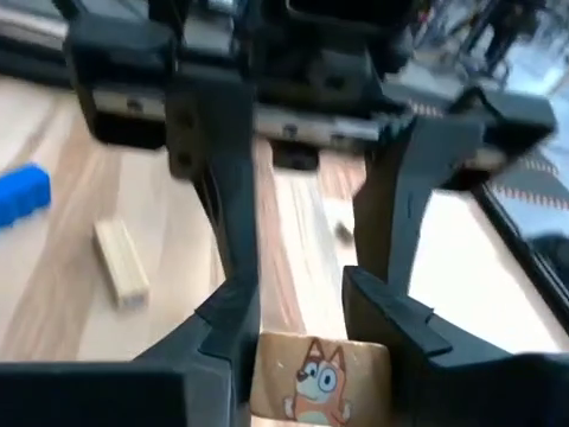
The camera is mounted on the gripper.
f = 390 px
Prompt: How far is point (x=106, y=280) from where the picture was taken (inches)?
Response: Roughly 11.5 inches.

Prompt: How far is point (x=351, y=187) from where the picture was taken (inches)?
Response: Roughly 20.1 inches.

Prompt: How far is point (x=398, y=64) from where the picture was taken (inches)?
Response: Roughly 6.0 inches.

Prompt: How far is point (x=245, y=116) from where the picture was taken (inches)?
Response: Roughly 5.0 inches.

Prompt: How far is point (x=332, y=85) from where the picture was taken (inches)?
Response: Roughly 5.8 inches.

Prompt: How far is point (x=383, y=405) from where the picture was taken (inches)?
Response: Roughly 2.9 inches.

